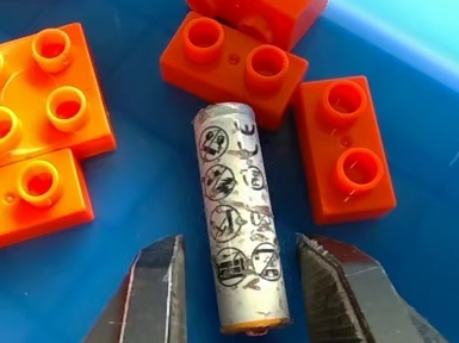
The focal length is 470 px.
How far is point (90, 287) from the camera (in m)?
0.109
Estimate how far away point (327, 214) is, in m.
0.105
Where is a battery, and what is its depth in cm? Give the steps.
Position in the image: (239, 217)
Opposite edges: (224, 104), (256, 330)
Size in pixels = √((256 − 224)² + (330 − 104)²) = 228 px
Physical size ≈ 5.0 cm
Depth = focal length × physical size ÷ size in pixels = 470 × 5.0 ÷ 228 = 10.3 cm
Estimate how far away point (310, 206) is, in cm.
11.3
